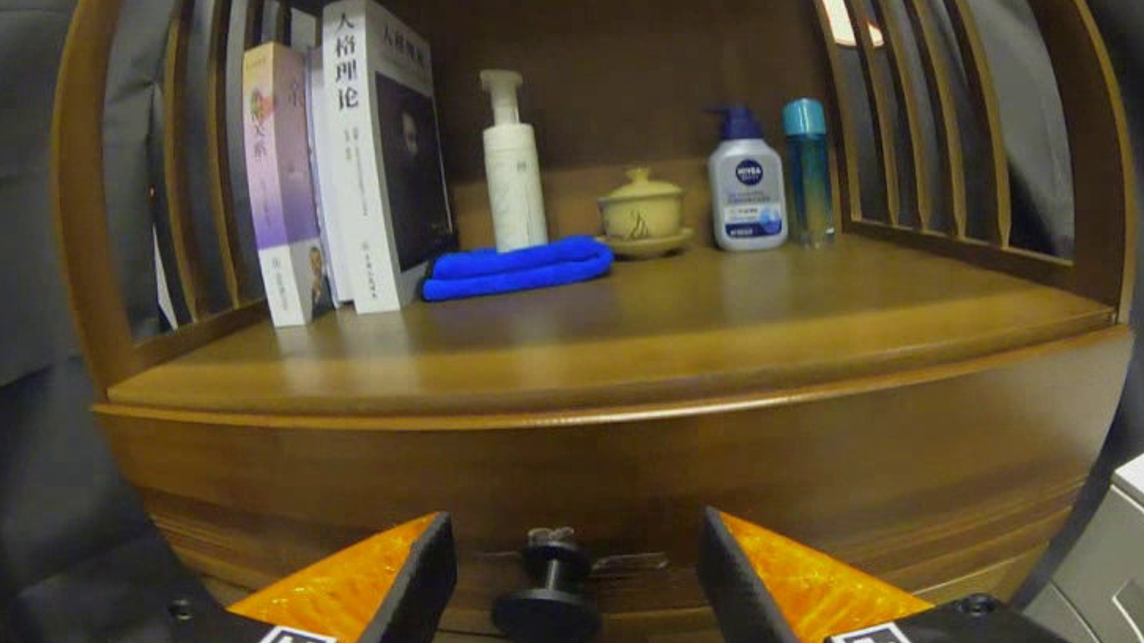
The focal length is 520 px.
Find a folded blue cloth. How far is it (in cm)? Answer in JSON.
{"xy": [519, 267], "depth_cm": 35.8}
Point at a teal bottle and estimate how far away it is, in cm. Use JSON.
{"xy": [809, 172], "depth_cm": 38.8}
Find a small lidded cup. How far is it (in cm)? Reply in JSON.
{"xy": [645, 211], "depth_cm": 40.3}
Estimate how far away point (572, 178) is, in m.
0.489
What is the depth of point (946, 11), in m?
0.225
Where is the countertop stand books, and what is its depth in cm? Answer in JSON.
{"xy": [352, 164], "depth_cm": 31.1}
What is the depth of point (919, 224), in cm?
33.5
